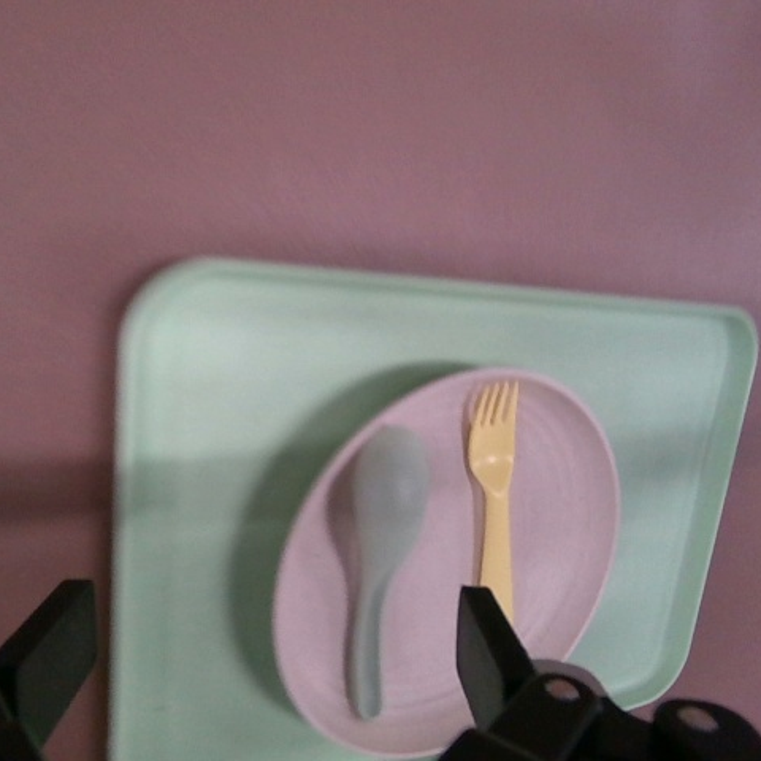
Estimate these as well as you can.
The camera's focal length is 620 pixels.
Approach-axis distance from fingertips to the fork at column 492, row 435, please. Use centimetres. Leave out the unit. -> 13.7
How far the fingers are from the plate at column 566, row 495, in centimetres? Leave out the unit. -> 22.3
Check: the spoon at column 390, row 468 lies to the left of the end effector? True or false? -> false
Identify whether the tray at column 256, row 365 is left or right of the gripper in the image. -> left
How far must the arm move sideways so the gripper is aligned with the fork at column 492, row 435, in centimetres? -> 9.6 right
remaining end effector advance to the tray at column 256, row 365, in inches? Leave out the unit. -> 3.7
